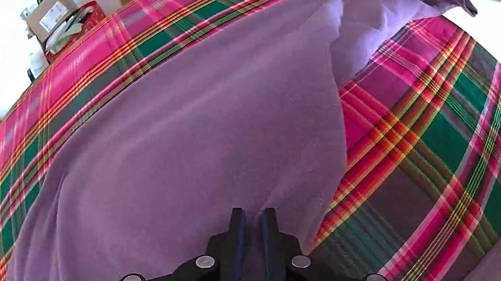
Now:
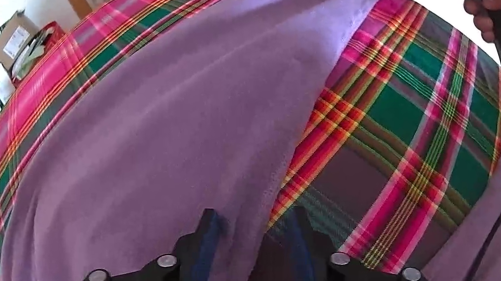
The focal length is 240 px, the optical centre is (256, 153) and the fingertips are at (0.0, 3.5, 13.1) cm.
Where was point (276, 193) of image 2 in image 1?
[332, 204]
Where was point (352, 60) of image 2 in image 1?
[409, 83]
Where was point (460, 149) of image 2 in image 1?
[495, 182]
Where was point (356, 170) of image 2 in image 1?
[408, 192]
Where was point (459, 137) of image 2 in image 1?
[496, 171]
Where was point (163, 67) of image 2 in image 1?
[224, 60]
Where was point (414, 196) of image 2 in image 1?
[454, 221]
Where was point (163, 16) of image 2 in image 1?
[221, 10]
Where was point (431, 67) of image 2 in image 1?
[477, 100]
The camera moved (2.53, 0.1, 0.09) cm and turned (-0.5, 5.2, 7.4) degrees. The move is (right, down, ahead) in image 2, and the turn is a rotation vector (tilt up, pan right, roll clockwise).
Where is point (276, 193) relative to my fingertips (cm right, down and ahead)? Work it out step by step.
In image 1: (332, 204)
Lens distortion: too large to triangulate
Depth by eye ~ 13.2 cm
Right of the camera = (x - centre x) * depth / focal length = (276 - 256) * 13.2 / 240 = 1.1 cm
Down from the camera = (y - centre y) * depth / focal length = (193 - 153) * 13.2 / 240 = 2.2 cm
From the fingertips = (right, down, depth) - fingertips = (1.1, 2.2, 13.2) - (0.0, 3.5, 13.1) = (1.1, -1.3, 0.1) cm
Between the fingers? maybe
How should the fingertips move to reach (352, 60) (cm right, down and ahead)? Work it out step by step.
In image 1: (409, 83)
Lens distortion: too large to triangulate
Depth by eye ~ 16.7 cm
Right of the camera ~ 7.5 cm
Down from the camera ~ -7.3 cm
From the fingertips = (right, down, depth) - fingertips = (7.5, -7.3, 16.7) - (0.0, 3.5, 13.1) = (7.5, -10.8, 3.6) cm
Between the fingers? no
